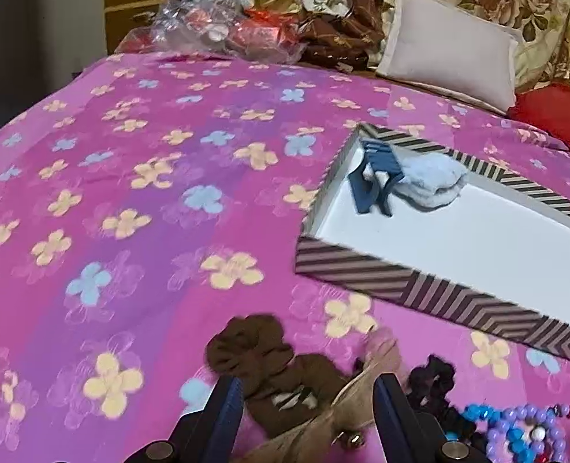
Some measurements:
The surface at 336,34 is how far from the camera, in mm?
about 830 mm

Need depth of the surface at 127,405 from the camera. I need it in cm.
about 17.1 cm

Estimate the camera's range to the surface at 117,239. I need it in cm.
about 27.4 cm

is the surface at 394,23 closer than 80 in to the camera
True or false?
true

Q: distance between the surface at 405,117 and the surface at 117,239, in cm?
about 46.0 cm

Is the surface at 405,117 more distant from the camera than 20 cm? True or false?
true

